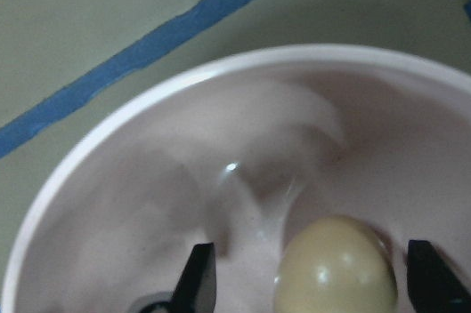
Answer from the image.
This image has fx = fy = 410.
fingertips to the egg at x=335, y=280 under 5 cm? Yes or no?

yes

